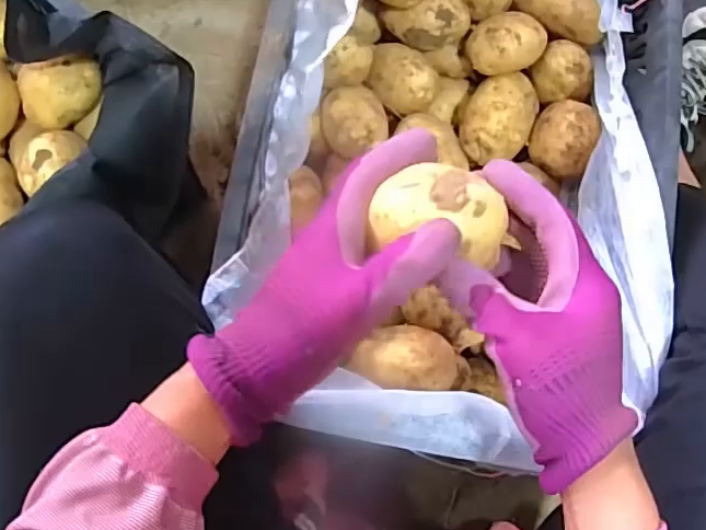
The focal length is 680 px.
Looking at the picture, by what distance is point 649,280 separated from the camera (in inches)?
19.02

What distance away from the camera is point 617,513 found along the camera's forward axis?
292 millimetres

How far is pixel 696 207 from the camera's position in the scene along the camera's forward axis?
1.848 ft

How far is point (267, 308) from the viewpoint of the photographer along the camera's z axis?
1.013 feet

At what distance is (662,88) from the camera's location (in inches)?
20.45

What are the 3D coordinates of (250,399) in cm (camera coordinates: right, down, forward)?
(-4.7, 6.0, 30.0)

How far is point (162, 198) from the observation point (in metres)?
0.462

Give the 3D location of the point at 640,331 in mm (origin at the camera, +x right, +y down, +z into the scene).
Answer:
(217, 41, 477)

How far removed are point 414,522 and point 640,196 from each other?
420 millimetres

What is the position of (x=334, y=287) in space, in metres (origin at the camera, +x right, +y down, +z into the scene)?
(-0.008, 0.010, 0.302)

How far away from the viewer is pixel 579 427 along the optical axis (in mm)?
293

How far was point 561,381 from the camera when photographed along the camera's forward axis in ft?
0.975

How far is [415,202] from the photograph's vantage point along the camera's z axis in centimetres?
32.4
